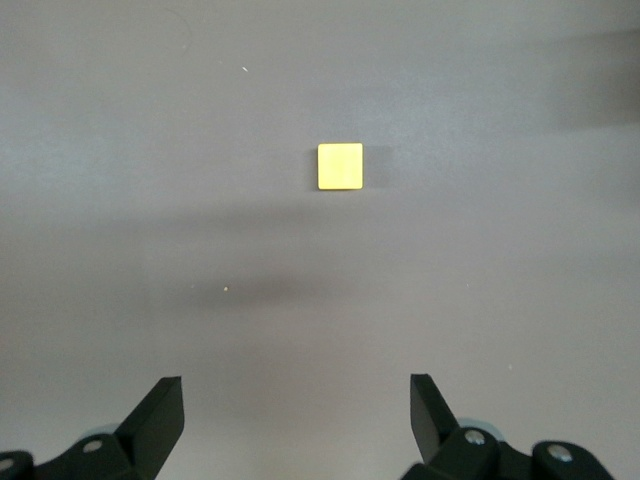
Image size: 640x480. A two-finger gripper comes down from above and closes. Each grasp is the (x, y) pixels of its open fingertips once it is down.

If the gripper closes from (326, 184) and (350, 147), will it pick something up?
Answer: No

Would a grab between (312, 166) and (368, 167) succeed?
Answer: Yes

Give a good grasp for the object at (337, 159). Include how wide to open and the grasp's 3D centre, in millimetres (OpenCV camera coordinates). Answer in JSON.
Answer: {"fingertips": [[311, 166], [369, 167]], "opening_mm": 70, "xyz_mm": [21, -89, 462]}

